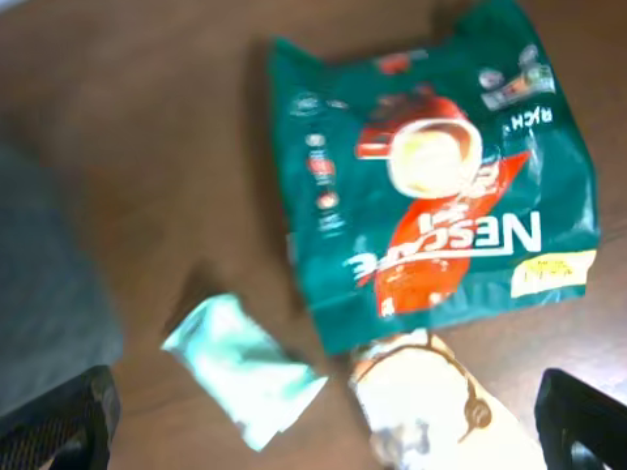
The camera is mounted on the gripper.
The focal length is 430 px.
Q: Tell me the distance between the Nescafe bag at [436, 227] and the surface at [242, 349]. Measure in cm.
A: 16.9
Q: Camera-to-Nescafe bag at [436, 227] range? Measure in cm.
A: 27.2
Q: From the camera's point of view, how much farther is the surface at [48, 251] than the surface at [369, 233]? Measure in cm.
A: 6.0
